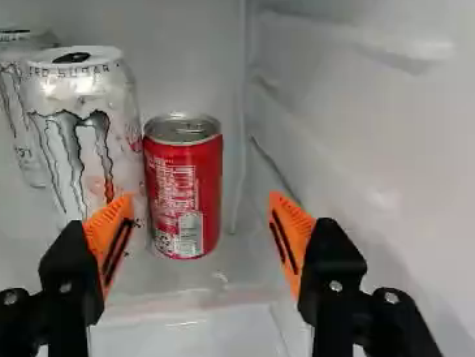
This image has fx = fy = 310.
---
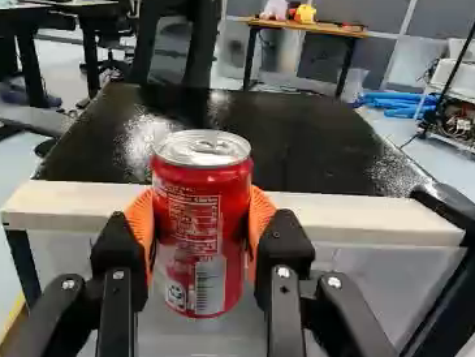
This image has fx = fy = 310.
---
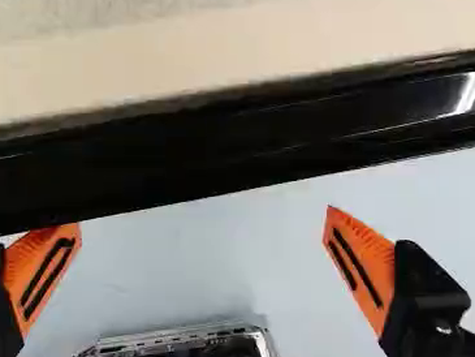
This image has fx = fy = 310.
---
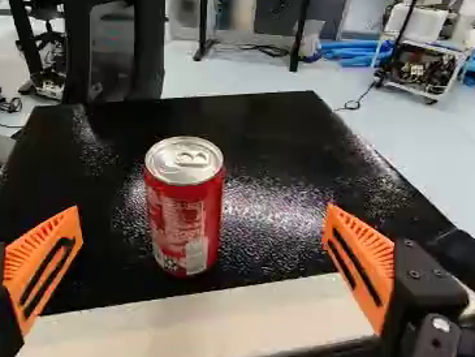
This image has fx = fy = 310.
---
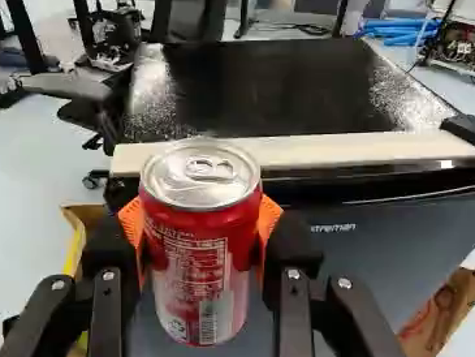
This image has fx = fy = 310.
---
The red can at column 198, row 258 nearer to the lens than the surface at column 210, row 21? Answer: Yes.
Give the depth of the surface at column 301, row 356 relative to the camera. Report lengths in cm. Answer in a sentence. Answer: I'd say 10.6 cm.
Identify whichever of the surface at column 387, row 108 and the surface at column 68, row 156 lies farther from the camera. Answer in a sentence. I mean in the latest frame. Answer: The surface at column 68, row 156 lies farther out.
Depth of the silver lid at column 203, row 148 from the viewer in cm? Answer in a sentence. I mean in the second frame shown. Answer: The silver lid at column 203, row 148 sits about 18.1 cm away.
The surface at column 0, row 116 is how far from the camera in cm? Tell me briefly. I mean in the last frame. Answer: Looks like 172.2 cm.
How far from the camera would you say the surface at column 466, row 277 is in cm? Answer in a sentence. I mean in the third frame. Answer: That's 111.1 cm.
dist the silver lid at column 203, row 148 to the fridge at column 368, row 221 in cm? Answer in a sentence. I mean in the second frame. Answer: It's about 20.8 cm.
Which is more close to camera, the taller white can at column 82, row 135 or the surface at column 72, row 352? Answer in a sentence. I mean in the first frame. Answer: The surface at column 72, row 352 is nearer.
